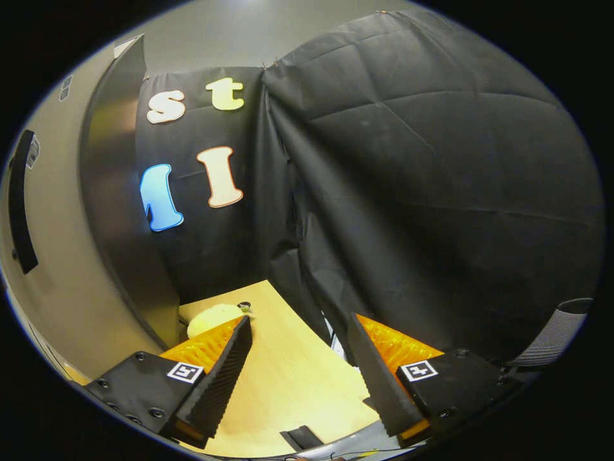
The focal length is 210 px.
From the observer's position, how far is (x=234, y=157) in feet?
2.803

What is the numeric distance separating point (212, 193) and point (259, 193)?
22.8cm

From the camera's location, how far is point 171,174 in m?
0.684

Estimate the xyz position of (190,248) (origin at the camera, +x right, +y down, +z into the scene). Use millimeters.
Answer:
(-504, 88, 782)

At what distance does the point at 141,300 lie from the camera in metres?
0.275

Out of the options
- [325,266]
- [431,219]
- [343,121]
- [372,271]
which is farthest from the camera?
[325,266]

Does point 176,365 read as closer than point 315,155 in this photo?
Yes

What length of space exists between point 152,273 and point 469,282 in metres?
0.841

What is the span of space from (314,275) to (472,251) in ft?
2.165

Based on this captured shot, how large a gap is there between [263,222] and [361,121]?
67.8cm

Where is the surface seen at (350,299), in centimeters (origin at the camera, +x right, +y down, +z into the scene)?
(18.2, 32.4, 79.4)

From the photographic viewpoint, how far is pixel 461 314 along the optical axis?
1.448ft

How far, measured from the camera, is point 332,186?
2.400ft

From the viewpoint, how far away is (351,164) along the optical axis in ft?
2.087

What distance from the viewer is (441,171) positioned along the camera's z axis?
41.1 centimetres

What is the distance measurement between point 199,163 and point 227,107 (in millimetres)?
366

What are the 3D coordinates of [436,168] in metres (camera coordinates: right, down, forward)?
(0.328, -0.178, 0.419)

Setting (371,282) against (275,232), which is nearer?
(371,282)

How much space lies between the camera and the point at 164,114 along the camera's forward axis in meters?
0.597

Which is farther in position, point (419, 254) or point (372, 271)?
point (372, 271)

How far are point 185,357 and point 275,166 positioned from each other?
952mm

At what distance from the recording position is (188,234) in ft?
2.531

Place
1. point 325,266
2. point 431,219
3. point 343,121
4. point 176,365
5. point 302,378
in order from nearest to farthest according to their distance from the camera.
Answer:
1. point 176,365
2. point 302,378
3. point 431,219
4. point 343,121
5. point 325,266
